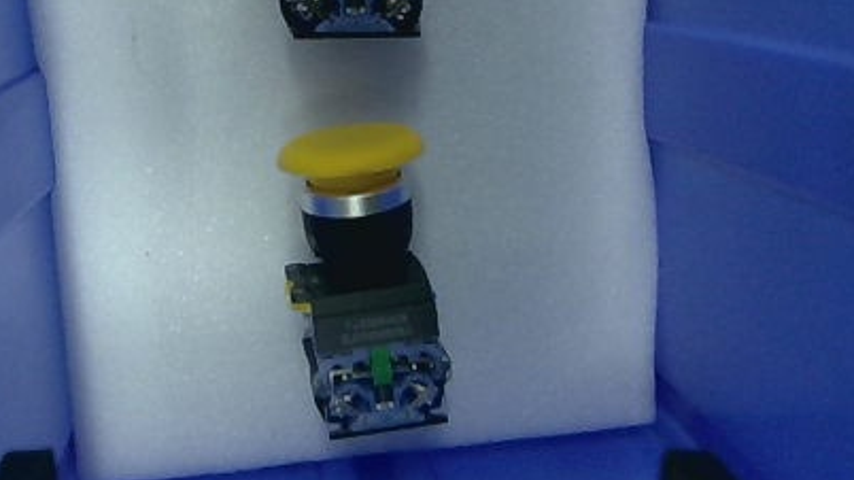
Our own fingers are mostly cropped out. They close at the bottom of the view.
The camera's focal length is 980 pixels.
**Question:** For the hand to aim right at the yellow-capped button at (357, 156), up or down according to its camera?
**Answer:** Up.

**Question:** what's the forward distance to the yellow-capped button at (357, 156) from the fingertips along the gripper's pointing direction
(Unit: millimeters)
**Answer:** 96 millimeters.

